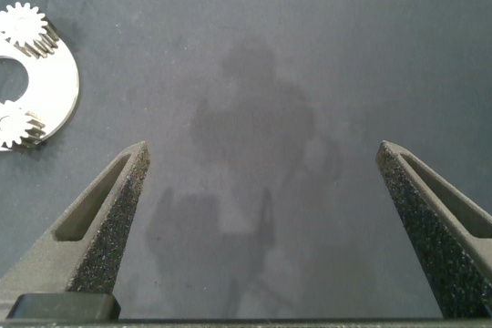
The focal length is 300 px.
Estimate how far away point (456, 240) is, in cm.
7.7
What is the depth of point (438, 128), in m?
0.357
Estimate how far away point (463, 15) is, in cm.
37.6
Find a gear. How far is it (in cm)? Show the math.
Location: (17, 128)
Edges: (13, 146), (21, 110)
Span in the image = √((21 − 13)² + (146 − 110)²) = 37 px
Real span ≈ 3.6 cm
Depth = focal length × real span ÷ span in the image = 300 × 3.6 ÷ 37 = 29.2 cm
